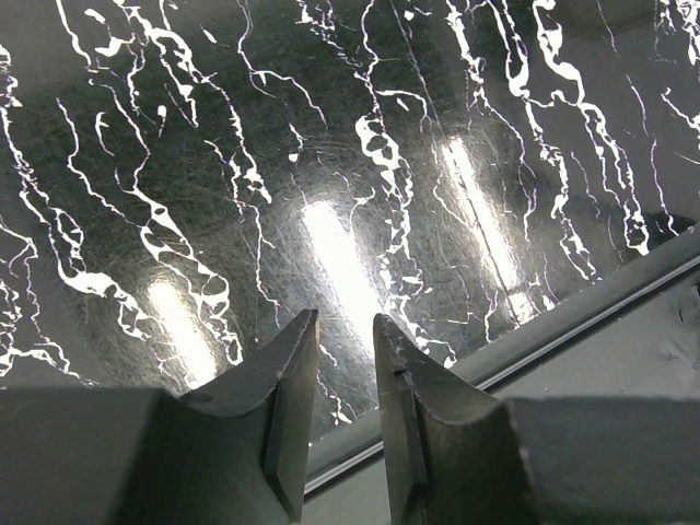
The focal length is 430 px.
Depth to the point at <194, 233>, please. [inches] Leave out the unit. 11.4
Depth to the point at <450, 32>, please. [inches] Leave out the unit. 12.6
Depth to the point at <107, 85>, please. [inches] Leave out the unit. 10.7
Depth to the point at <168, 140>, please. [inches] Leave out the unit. 11.1
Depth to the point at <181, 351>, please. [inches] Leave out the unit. 11.6
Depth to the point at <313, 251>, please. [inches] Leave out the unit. 12.2
